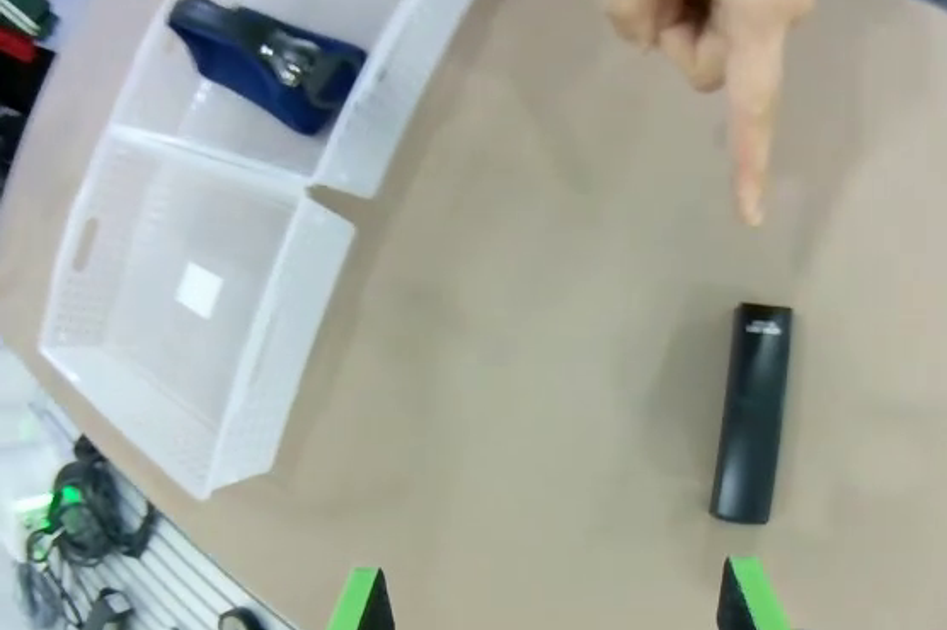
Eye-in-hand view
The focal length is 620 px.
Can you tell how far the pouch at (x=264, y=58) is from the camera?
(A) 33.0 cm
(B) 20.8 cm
(A) 33.0 cm
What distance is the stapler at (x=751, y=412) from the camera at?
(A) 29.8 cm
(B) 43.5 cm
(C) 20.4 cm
(A) 29.8 cm
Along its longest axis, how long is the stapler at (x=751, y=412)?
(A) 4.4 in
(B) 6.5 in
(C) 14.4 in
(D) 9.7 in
(A) 4.4 in
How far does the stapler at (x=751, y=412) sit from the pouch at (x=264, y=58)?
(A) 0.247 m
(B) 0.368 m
(B) 0.368 m
